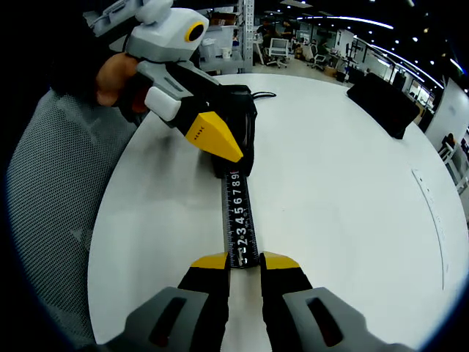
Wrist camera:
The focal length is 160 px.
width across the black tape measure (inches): 0.9
